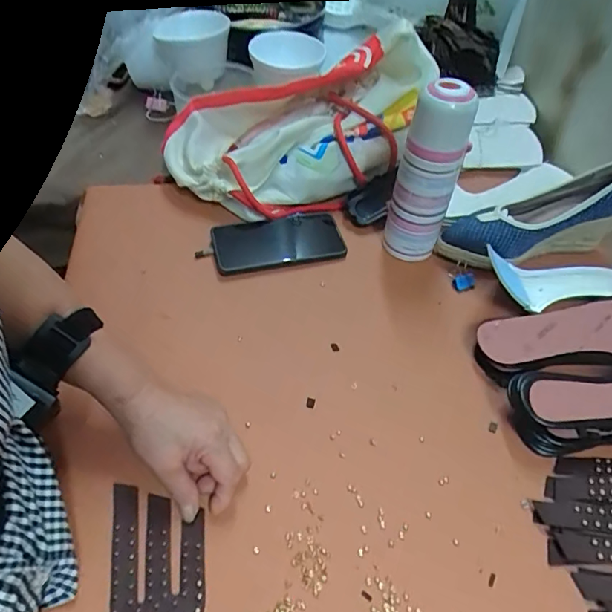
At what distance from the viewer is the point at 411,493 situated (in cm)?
41.9

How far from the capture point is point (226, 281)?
57.4 centimetres

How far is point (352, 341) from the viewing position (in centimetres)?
51.8

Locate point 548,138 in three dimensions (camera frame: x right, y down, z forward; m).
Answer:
(0.361, -0.249, 0.714)

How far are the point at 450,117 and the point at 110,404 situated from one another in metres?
0.419

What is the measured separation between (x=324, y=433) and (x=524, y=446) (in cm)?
18.7

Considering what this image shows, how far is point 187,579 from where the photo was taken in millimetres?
367

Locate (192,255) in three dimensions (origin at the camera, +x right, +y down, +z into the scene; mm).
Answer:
(-139, -62, 591)

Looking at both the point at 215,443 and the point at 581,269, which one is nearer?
the point at 215,443

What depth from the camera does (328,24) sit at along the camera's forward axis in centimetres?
101.4

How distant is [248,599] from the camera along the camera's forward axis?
0.363 m

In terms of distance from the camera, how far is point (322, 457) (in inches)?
17.25

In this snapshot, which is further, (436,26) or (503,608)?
(436,26)

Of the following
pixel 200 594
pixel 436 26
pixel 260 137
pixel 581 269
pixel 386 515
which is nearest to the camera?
pixel 200 594

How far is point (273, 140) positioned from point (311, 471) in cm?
40.7

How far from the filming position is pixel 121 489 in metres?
0.406

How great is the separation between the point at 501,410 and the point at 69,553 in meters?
0.390

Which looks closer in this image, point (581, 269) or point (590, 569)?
point (590, 569)

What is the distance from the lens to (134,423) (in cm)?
37.9

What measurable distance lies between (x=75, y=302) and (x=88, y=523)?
18.3 centimetres

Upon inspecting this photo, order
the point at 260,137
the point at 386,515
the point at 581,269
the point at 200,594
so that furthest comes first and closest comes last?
1. the point at 260,137
2. the point at 581,269
3. the point at 386,515
4. the point at 200,594

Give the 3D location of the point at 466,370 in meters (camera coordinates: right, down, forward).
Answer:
(0.165, 0.066, 0.494)

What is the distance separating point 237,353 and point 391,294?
193 mm
